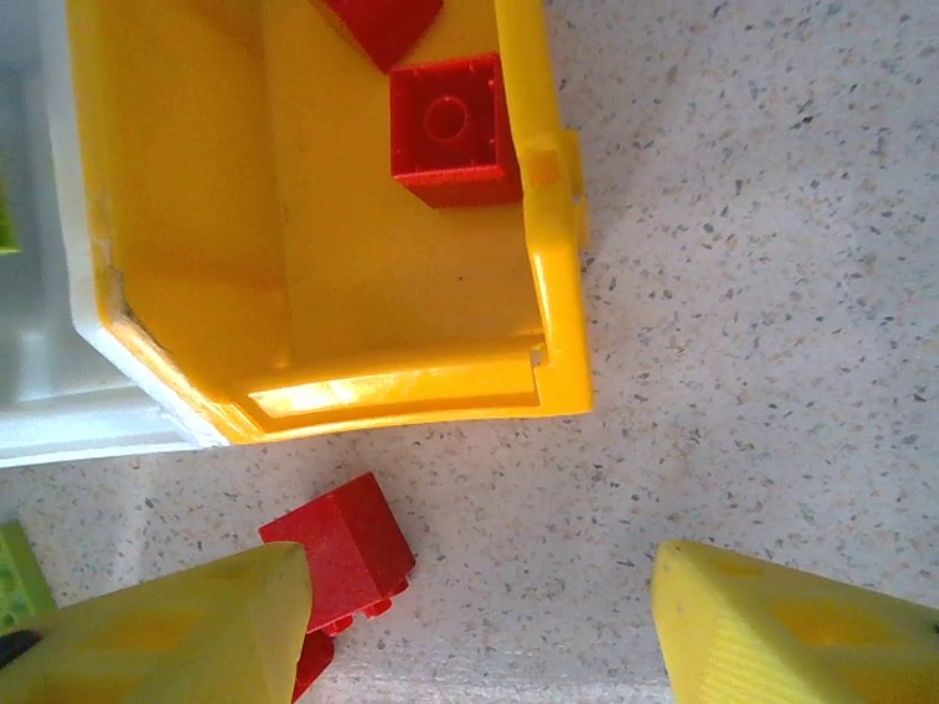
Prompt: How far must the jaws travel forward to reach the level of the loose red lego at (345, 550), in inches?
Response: 2.7 in.

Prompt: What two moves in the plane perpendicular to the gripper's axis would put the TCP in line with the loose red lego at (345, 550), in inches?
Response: 1.7 in to the left, 2.5 in down.

